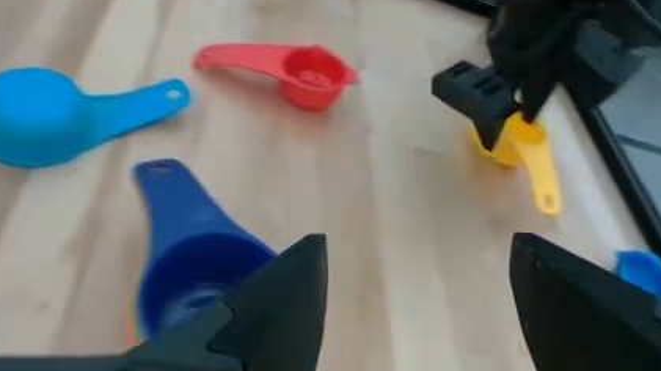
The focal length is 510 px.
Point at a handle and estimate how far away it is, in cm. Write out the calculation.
Position in the image: (126, 110)
Endpoints: (95, 119), (189, 99)
Size in the image = sqrt((189 - 95)^2 + (119 - 99)^2) = 96 px
True size ≈ 6.3 cm
Distance = focal length * true size / size in the image = 510 * 6.3 / 96 = 33.5 cm
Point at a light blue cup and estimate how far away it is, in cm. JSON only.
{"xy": [40, 123], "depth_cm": 29.8}
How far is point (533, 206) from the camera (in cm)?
47.1
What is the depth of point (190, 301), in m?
0.252
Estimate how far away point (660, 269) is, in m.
0.449
